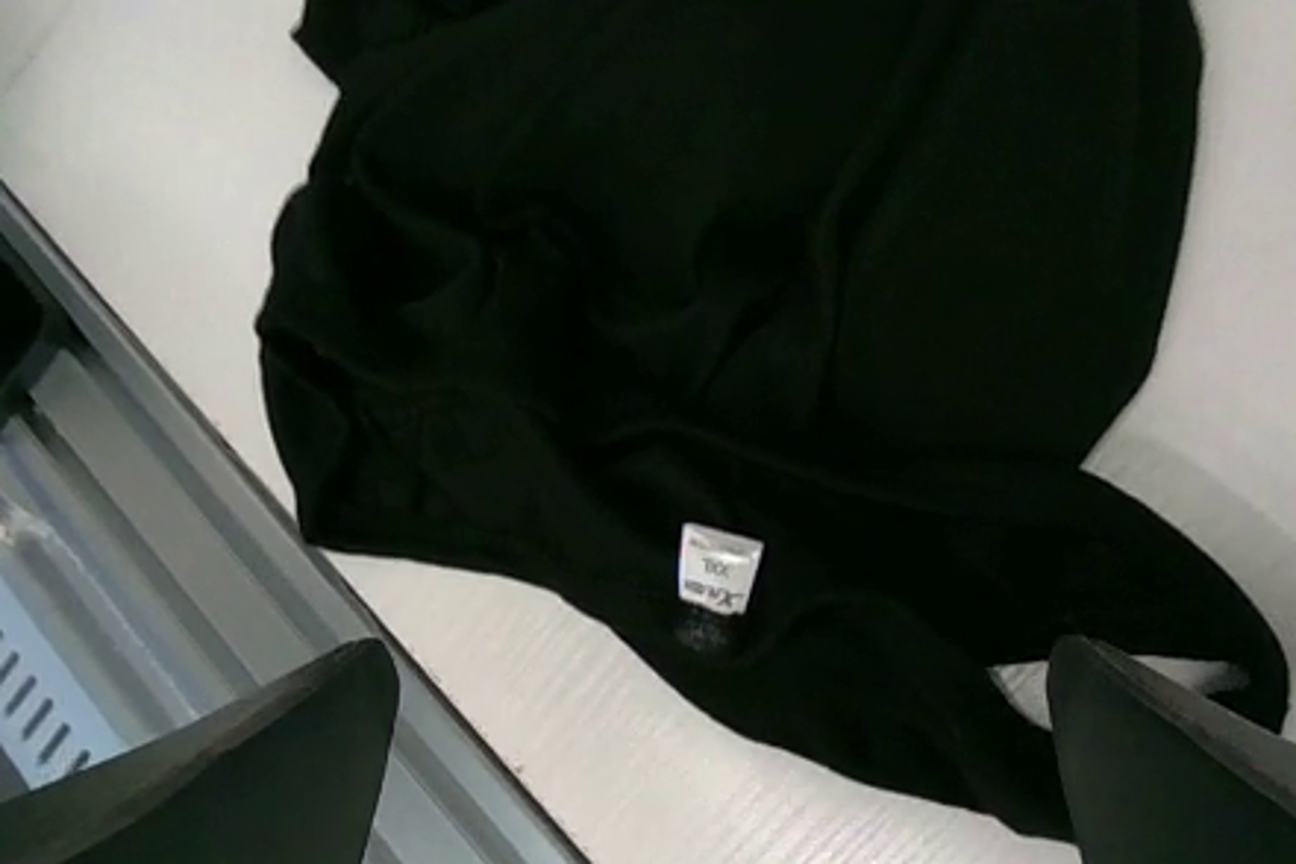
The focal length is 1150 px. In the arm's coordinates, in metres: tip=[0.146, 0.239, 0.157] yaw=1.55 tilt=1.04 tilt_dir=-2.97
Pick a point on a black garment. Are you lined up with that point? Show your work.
Black garment: pixel (744, 198)
Going straight down, the gripper lands at: (891, 676)
Gap right in the image ≈ -0.028 m
Gap up in the image ≈ 0.112 m
Image right, in the arm's axes = (cos(yaw), sin(yaw)) = (cos(1.55), sin(1.55)) = (0.021, 1.000)
Image up, in the arm's axes = (-sin(yaw), cos(yaw)) = (-1.000, 0.021)
Move = gap right × image right + gap up × image up = -0.028 × (0.021, 1.000) + 0.112 × (-1.000, 0.021) = (-0.113, -0.026) m
Target = tip + move = (0.146, 0.239) + (-0.113, -0.026) = (0.033, 0.213) m
Distance to move = √((-0.113)² + (-0.026)²) = 0.116 m
Lined up (within 0.02 m)? 0.116 ≥ 0.02, so no
